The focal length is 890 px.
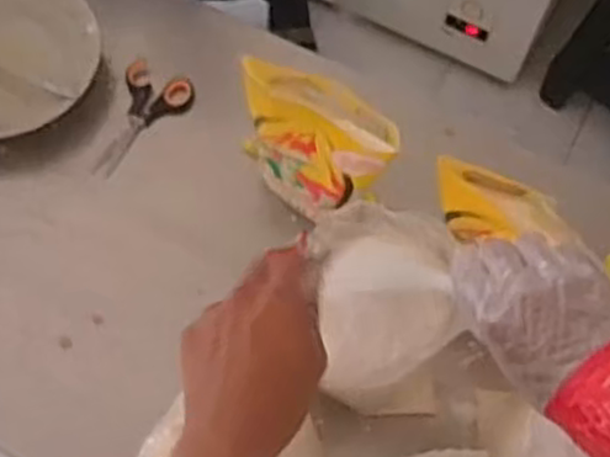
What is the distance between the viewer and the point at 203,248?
85.1 centimetres

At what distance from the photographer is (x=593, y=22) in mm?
1670

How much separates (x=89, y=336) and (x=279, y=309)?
339 millimetres

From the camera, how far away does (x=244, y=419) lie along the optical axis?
0.491 meters

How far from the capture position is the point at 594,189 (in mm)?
1868

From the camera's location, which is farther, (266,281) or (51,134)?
(51,134)

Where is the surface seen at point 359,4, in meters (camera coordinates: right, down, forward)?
(0.113, -0.469, 1.879)

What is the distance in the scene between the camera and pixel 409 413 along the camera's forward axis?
2.483 ft

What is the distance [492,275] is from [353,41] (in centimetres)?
145.7

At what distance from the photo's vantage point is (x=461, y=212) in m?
0.721

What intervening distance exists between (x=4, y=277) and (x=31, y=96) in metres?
0.185

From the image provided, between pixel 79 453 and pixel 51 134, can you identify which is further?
pixel 51 134

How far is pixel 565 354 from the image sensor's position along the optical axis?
0.516 m

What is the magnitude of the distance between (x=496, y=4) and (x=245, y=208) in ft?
3.383

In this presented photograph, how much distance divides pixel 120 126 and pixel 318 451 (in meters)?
0.388

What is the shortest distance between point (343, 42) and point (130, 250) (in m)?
1.211

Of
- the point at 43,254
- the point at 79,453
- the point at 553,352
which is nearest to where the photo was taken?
the point at 553,352

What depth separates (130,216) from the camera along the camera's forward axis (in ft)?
2.806

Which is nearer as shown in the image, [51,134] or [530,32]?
[51,134]

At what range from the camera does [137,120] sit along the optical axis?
0.893 m

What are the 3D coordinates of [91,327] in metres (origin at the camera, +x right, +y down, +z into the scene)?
(-0.193, 0.089, 0.801)

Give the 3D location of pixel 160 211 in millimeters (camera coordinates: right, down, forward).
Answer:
(-140, -17, 862)

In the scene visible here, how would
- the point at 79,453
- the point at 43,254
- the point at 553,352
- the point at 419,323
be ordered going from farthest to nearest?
the point at 43,254 > the point at 79,453 > the point at 419,323 > the point at 553,352
